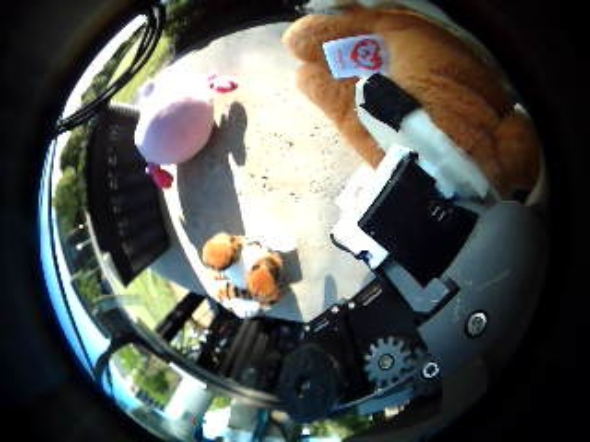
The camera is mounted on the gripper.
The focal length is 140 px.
Given 12 cm, is pixel x=255, y=144 nearer the camera than that?
Answer: No
Given 50 cm, is pixel x=303, y=242 nearer the camera than that?
Answer: Yes
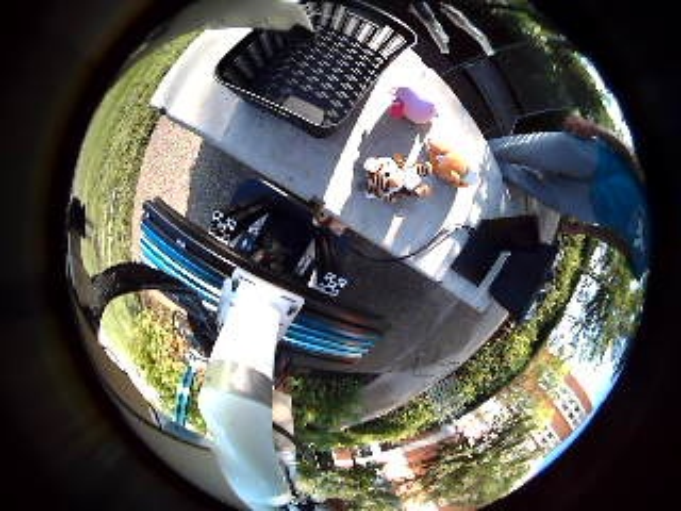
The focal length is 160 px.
Given 42 cm, is pixel x=239, y=292 nearer the camera than that?
Answer: Yes
Given 27 cm, is pixel x=292, y=222 nearer the camera than that?
Answer: No
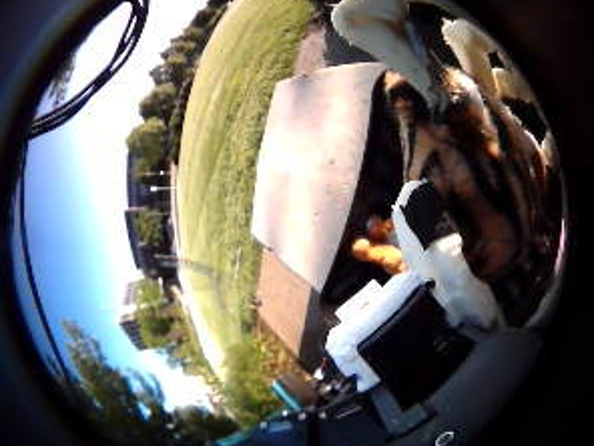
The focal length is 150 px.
Given 28 cm, is pixel x=281, y=163 nearer the camera than that?
Answer: No
Given 21 cm, is pixel x=298, y=203 nearer the camera than that?
Answer: No
